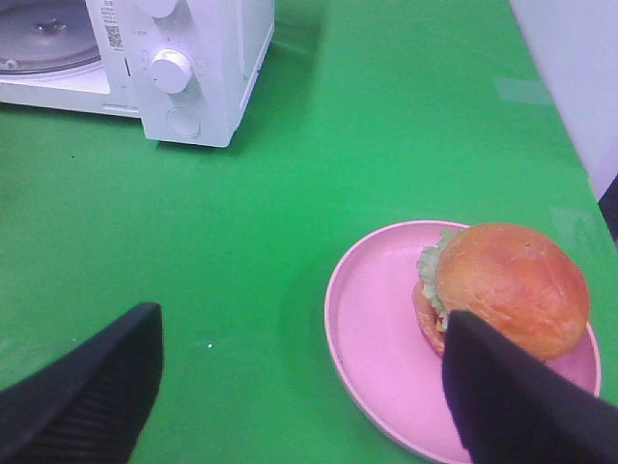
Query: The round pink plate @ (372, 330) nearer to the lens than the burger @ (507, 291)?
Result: no
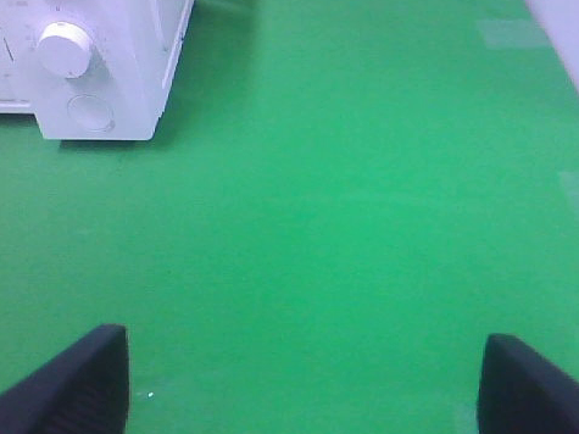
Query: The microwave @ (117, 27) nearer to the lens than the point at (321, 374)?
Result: no
